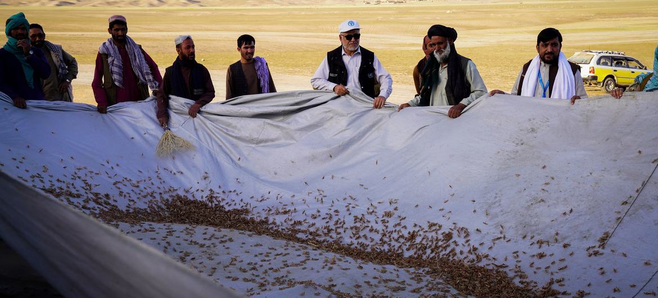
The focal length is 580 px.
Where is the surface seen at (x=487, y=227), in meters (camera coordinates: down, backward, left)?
(0.55, -4.01, -1.10)

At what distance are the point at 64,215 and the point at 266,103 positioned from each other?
3648mm

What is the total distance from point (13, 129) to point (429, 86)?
3919 millimetres

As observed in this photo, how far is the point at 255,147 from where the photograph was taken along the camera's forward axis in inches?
225

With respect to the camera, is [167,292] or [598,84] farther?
[598,84]

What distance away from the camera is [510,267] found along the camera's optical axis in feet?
12.0

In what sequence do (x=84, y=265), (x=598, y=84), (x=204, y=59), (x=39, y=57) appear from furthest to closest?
(x=204, y=59)
(x=598, y=84)
(x=39, y=57)
(x=84, y=265)

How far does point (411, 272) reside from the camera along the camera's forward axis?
377cm

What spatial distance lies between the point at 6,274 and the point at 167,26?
136ft

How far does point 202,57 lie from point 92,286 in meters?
22.0

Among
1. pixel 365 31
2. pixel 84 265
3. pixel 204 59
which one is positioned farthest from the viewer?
pixel 365 31

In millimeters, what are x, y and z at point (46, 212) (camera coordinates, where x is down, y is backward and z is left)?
(280, -2525, 1237)

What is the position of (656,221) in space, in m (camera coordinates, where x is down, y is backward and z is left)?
(0.44, -3.51, -2.00)

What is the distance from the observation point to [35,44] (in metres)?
6.63

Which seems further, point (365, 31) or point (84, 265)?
point (365, 31)

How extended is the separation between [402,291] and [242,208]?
2111 millimetres

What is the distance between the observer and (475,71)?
5.17 metres

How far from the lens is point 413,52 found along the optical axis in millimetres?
25156

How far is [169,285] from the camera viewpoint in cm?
190

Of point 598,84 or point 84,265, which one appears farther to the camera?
point 598,84

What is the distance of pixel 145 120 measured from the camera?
5996mm

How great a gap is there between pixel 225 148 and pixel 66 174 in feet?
4.86

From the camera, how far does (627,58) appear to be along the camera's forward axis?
16.8 meters
